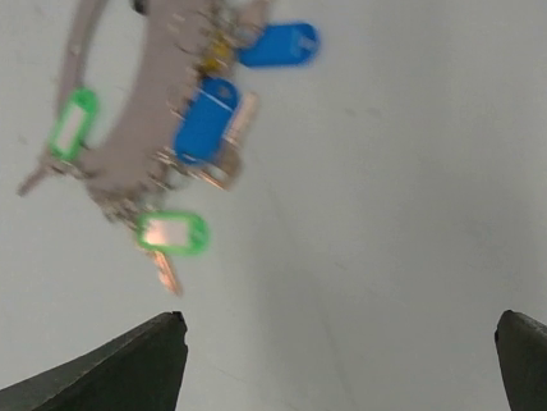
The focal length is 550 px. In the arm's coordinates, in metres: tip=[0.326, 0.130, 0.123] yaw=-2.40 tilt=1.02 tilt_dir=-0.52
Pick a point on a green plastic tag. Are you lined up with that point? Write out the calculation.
Green plastic tag: pixel (81, 110)
Spot straight below the gripper: (450, 314)
Gap right in the image: about -0.228 m
Gap up in the image: about 0.122 m
Image right, in the arm's axes = (cos(yaw), sin(yaw)) = (cos(-2.40), sin(-2.40)) = (-0.737, -0.675)
Image up, in the arm's axes = (-sin(yaw), cos(yaw)) = (0.675, -0.737)
Move = gap right * image right + gap up * image up = -0.228 * (-0.737, -0.675) + 0.122 * (0.675, -0.737) = (0.250, 0.064) m
Target = tip + move = (0.326, 0.130) + (0.250, 0.064) = (0.576, 0.194) m
Distance to move = sqrt(0.250^2 + 0.064^2) = 0.258 m
Lined up (within 0.02 m)? 0.258 >= 0.02, so no
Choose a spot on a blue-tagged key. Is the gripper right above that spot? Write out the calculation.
Blue-tagged key: pixel (288, 44)
Spot straight below the gripper: (450, 314)
Gap right in the image: about -0.080 m
Gap up in the image: about 0.137 m
Image right, in the arm's axes = (cos(yaw), sin(yaw)) = (cos(-2.40), sin(-2.40)) = (-0.737, -0.675)
Image up, in the arm's axes = (-sin(yaw), cos(yaw)) = (0.675, -0.737)
Move = gap right * image right + gap up * image up = -0.080 * (-0.737, -0.675) + 0.137 * (0.675, -0.737) = (0.151, -0.047) m
Target = tip + move = (0.326, 0.130) + (0.151, -0.047) = (0.477, 0.083) m
Distance to move = sqrt(0.151^2 + (-0.047)^2) = 0.158 m
Lined up (within 0.02 m)? 0.158 >= 0.02, so no
